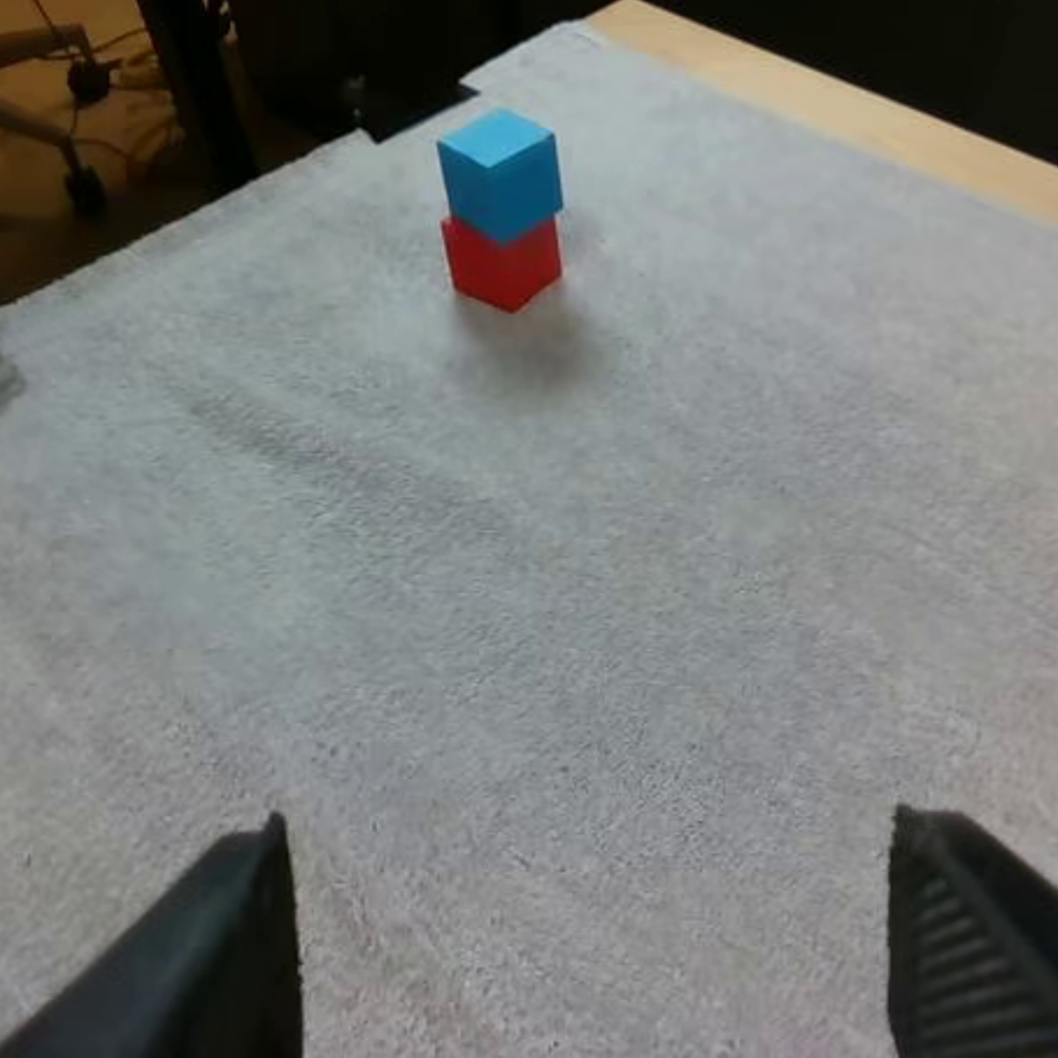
Q: How wide is the blue cube at [503, 175], so I know how far to open the claw? Reply in plain English.
A: Around 5.1 cm across.
Q: Using depth, how far is the red cube at [491, 273] from the blue cube at [503, 175]? Reply in plain English.
A: That's roughly 5.5 cm.
